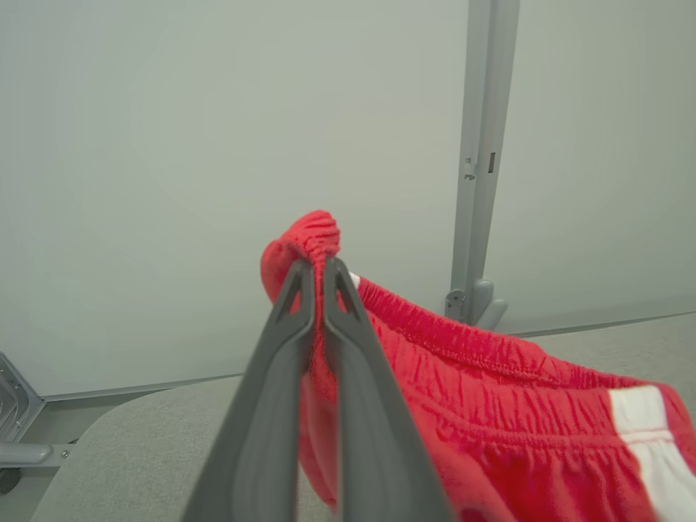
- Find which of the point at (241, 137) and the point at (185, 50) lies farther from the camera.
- The point at (241, 137).
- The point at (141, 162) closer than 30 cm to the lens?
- No.
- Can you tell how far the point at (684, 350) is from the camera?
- Around 36 cm.
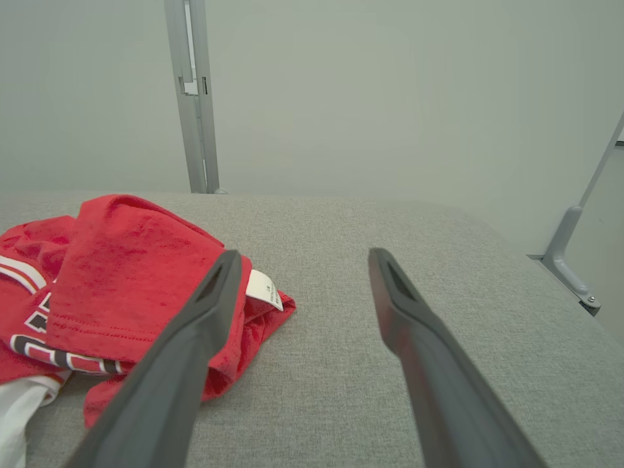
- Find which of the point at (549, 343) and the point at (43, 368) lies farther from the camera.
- The point at (549, 343).
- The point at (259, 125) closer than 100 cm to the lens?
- Yes.
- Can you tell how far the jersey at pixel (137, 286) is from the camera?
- Around 20 cm.
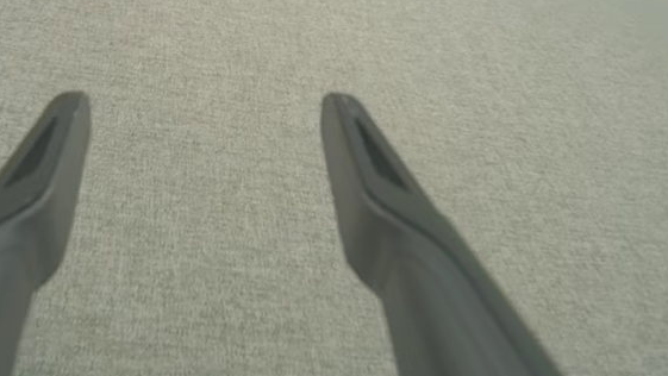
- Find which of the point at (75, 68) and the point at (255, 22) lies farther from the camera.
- The point at (255, 22).
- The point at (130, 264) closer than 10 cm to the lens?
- No.
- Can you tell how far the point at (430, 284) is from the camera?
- Around 8 cm.
